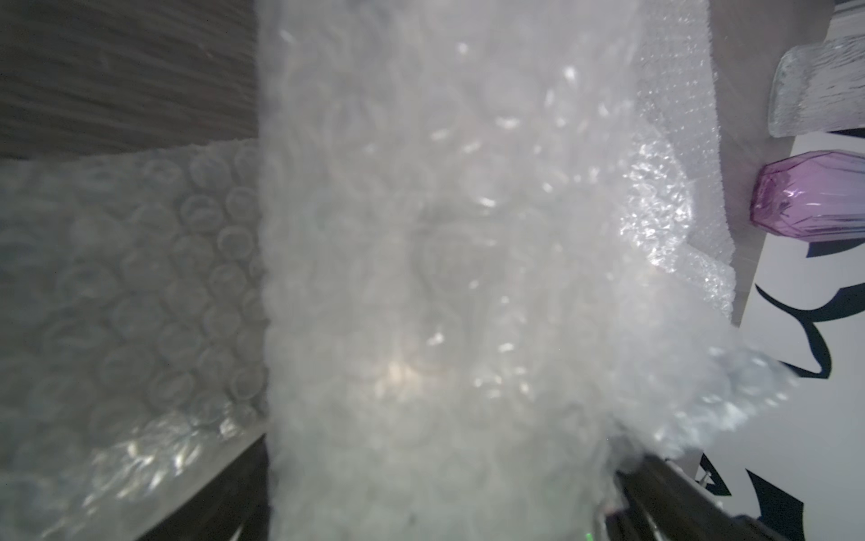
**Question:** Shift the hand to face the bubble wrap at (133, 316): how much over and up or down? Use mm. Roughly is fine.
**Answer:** Left by 78 mm, then up by 41 mm

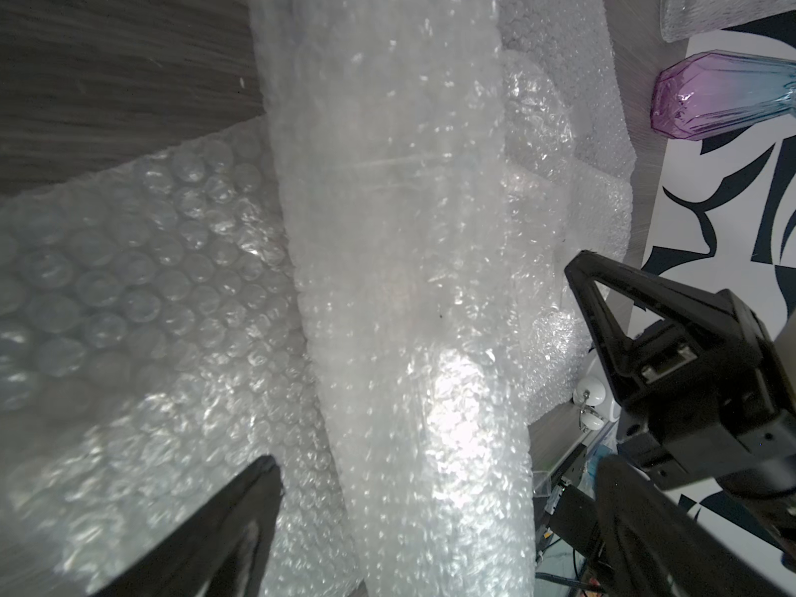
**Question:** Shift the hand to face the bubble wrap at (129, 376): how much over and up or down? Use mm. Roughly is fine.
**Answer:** Left by 100 mm, then up by 14 mm

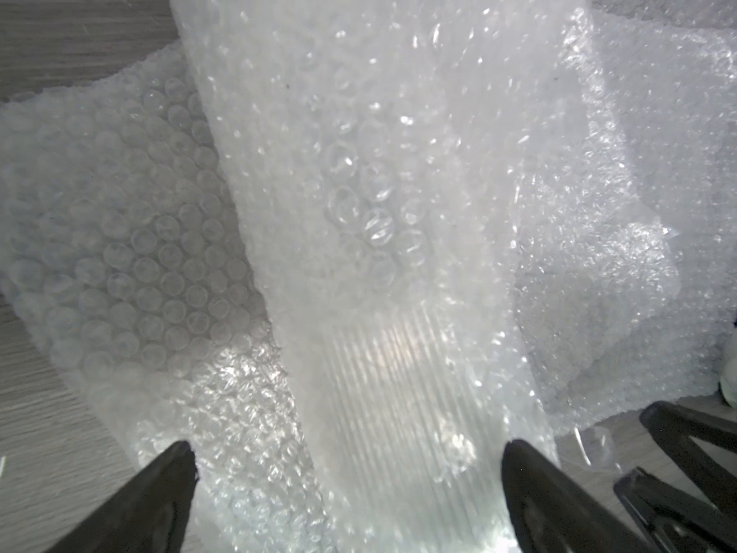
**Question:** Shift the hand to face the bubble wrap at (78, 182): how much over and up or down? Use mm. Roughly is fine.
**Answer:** Left by 103 mm, then up by 63 mm

